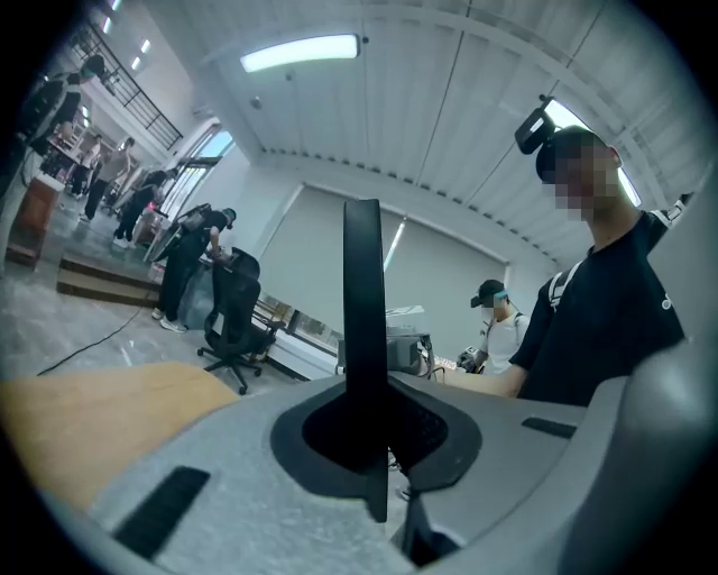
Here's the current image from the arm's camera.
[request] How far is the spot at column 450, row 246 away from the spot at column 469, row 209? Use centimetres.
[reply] 61.6 centimetres.
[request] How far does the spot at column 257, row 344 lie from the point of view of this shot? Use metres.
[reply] 1.431 metres.
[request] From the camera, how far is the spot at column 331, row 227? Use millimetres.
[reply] 2369 millimetres.
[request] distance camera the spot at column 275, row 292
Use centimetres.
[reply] 227.6 centimetres.
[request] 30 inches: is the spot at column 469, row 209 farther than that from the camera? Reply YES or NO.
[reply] YES.
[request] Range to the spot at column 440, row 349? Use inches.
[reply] 86.5 inches.
